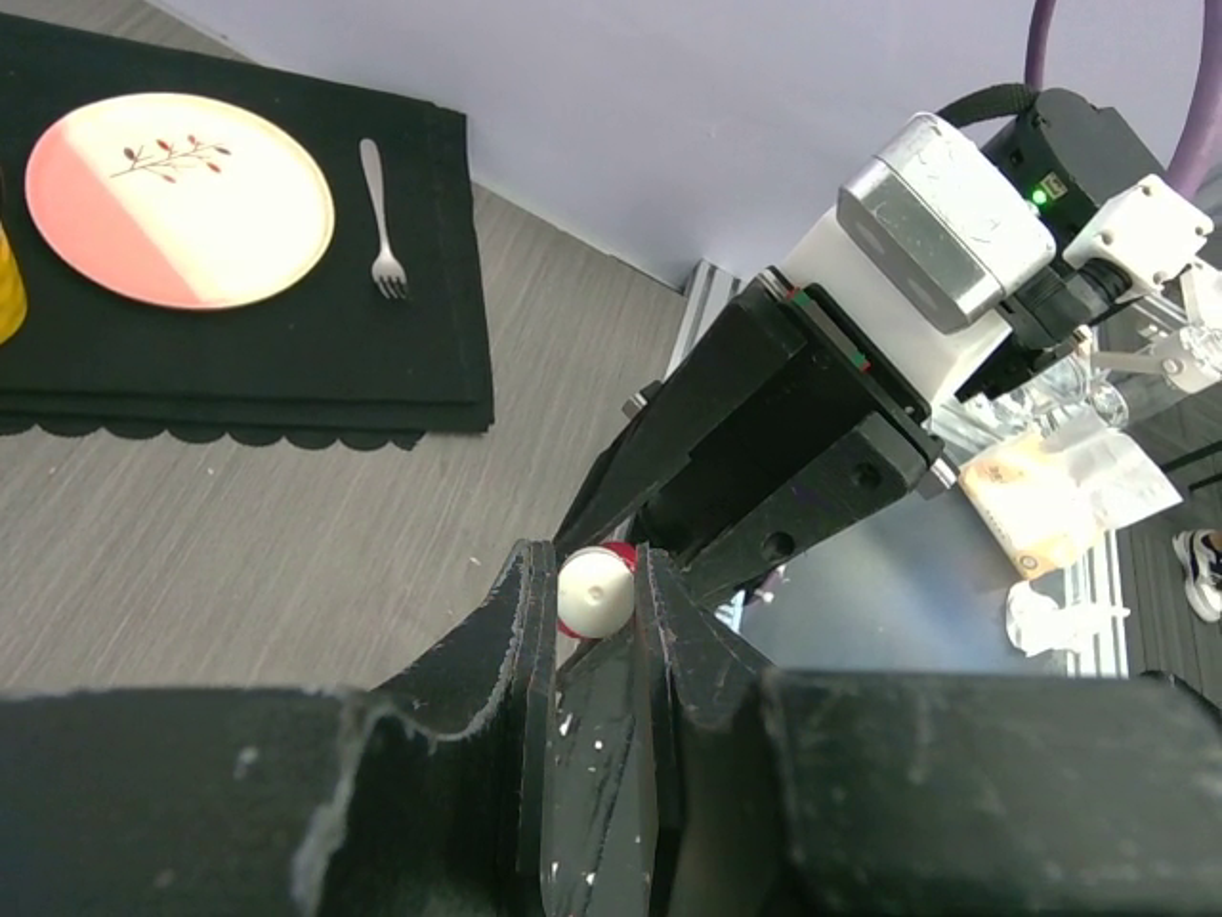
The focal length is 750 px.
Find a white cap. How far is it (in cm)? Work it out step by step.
Pixel: (596, 577)
Edges: (595, 547), (595, 637)
Apparent size = 637 - 547 = 90 px
Actual size ≈ 1.9 cm
Distance from the camera = focal length * actual size / apparent size = 750 * 1.9 / 90 = 15.8 cm
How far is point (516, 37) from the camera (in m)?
0.652
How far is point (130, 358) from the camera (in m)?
0.515
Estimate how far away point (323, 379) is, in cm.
56.5
